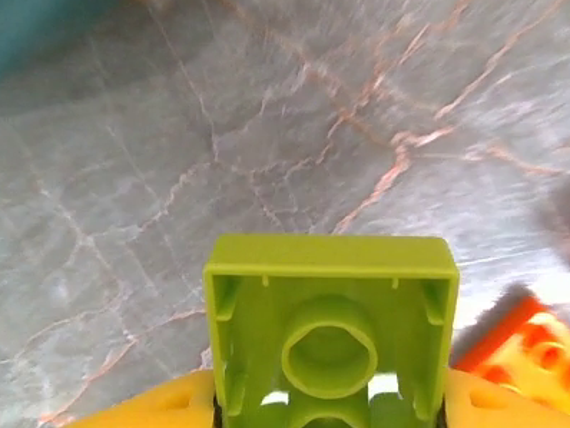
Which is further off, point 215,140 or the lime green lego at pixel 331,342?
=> Point 215,140
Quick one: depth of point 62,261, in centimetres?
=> 15.1 cm
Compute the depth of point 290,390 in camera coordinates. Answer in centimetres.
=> 8.1 cm
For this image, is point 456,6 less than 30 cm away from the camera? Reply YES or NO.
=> YES
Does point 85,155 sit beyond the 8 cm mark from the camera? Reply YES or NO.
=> YES
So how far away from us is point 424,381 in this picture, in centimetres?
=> 7.8 cm
